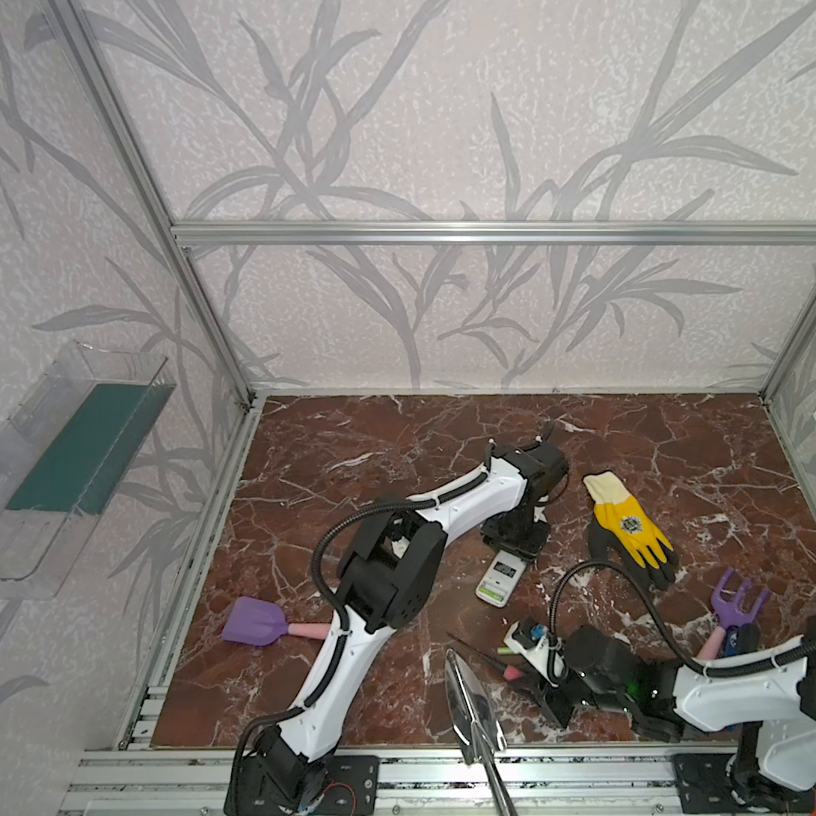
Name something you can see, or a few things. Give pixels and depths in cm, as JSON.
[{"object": "purple toy shovel pink handle", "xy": [250, 621], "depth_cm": 89.5}]
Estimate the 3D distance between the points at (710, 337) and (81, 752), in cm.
132.2
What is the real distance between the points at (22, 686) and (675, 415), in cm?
118.4
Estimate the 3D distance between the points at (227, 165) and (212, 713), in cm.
86.1
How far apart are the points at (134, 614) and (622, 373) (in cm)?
105.7
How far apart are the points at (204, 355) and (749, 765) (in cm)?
115.4
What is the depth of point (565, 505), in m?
1.063
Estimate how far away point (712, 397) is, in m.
1.247
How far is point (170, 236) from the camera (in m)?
0.951
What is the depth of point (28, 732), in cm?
69.6
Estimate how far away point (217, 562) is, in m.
0.986
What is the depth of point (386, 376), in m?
1.264
